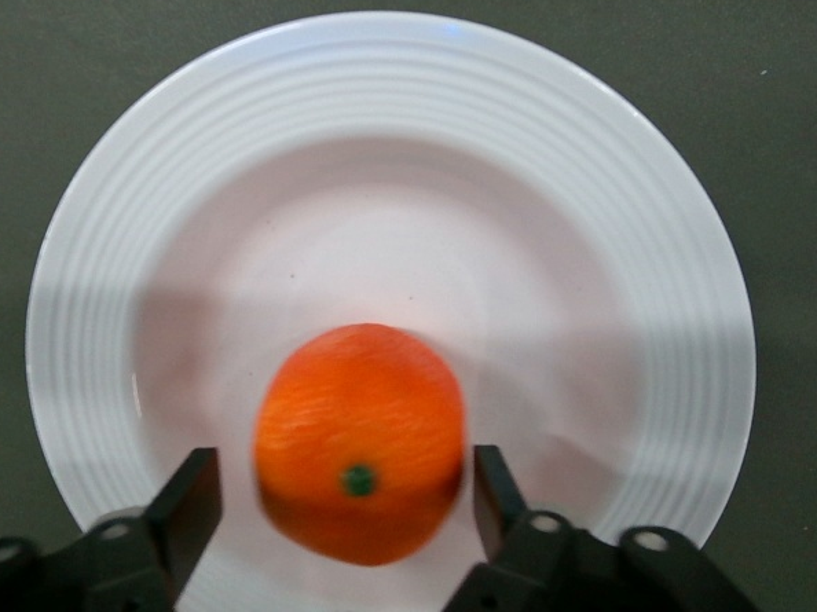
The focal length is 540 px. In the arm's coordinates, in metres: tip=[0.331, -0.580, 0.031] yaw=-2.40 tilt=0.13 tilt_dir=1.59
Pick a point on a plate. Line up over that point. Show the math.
Plate: pixel (424, 175)
Going straight down, the gripper lands at: (347, 489)
Offset right in the image ≈ 0.024 m
Offset up in the image ≈ 0.094 m
Image right, in the arm's axes = (cos(yaw), sin(yaw)) = (cos(-2.40), sin(-2.40)) = (-0.737, -0.675)
Image up, in the arm's axes = (-sin(yaw), cos(yaw)) = (0.675, -0.737)
Move = offset right · image right + offset up · image up = 0.024 · (-0.737, -0.675) + 0.094 · (0.675, -0.737) = (0.046, -0.085) m
New position = tip + move = (0.331, -0.580) + (0.046, -0.085) = (0.377, -0.665) m
Distance to move = √(0.046² + (-0.085)²) = 0.097 m
Lined up before moving (within 0.02 m)? 0.097 ≥ 0.02, so no
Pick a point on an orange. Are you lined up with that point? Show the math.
Orange: pixel (359, 432)
Going straight down, the gripper lands at: (347, 489)
Offset right in the image ≈ 0.008 m
Offset up in the image ≈ 0.031 m
Image right, in the arm's axes = (cos(yaw), sin(yaw)) = (cos(-2.40), sin(-2.40)) = (-0.737, -0.675)
Image up, in the arm's axes = (-sin(yaw), cos(yaw)) = (0.675, -0.737)
Move = offset right · image right + offset up · image up = 0.008 · (-0.737, -0.675) + 0.031 · (0.675, -0.737) = (0.015, -0.028) m
New position = tip + move = (0.331, -0.580) + (0.015, -0.028) = (0.346, -0.608) m
Distance to move = √(0.015² + (-0.028)²) = 0.032 m
Lined up (within 0.02 m)? 0.032 ≥ 0.02, so no
